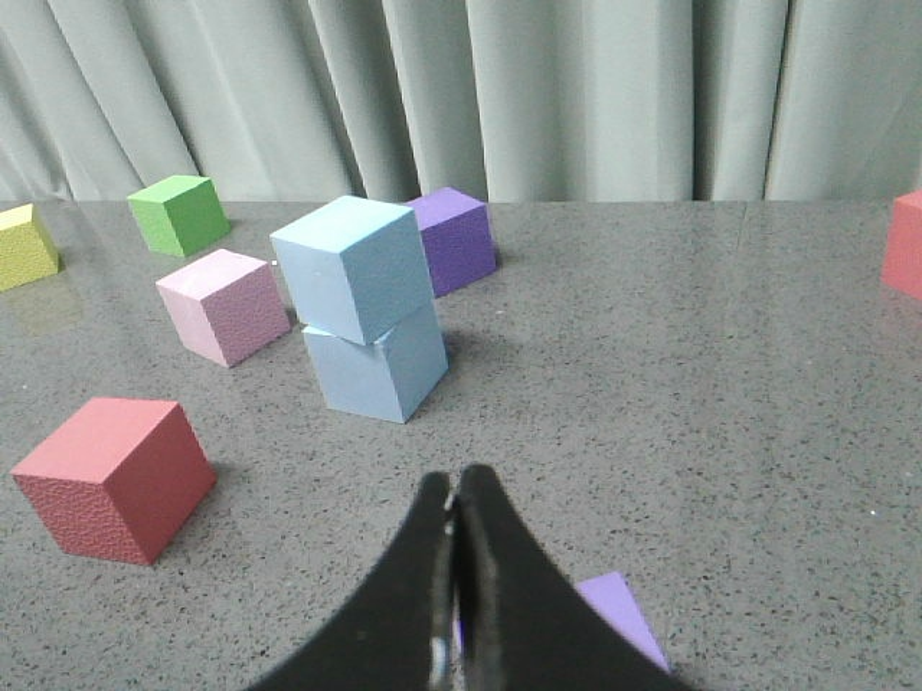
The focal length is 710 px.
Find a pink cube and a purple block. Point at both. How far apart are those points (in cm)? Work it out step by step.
Pink cube: pixel (222, 301), depth ≈ 50.5 cm
Purple block: pixel (453, 222), depth ≈ 53.8 cm
Gap across the image ≈ 17.4 cm
Depth gap = 53.8 - 50.5 = 3.3 cm
Distance = sqrt(gap across the image^2 + depth gap^2) = sqrt(17.4^2 + 3.3^2) = 17.7 cm
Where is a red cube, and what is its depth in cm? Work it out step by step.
Pixel: (901, 274)
Edge pixels: (901, 196), (901, 291)
Apparent size = 291 - 196 = 95 px
Physical size ≈ 6.2 cm
Depth = focal length * physical size / apparent size = 710 * 6.2 / 95 = 46.3 cm
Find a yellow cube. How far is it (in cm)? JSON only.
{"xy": [30, 259], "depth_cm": 72.3}
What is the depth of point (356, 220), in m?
0.401
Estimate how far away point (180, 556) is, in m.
0.374
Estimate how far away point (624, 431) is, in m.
0.395
